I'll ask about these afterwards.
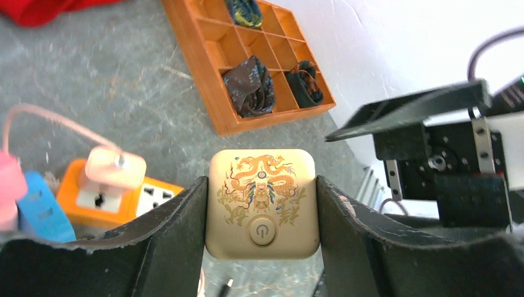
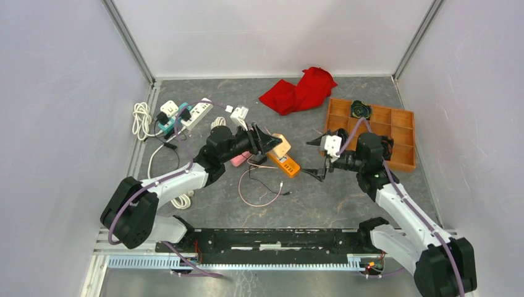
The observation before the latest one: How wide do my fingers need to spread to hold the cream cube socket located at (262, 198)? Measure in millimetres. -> Approx. 55 mm.
